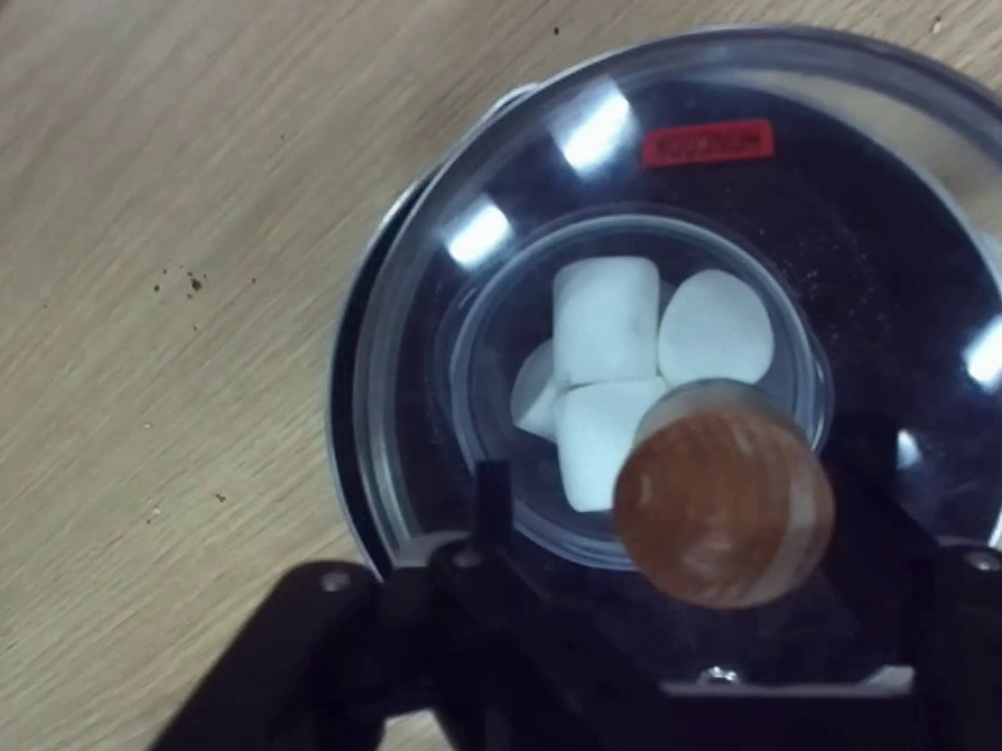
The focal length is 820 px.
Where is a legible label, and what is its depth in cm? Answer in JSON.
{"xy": [731, 141], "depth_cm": 17.9}
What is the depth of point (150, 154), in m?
0.281
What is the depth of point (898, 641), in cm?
13.6
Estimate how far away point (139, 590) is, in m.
0.322
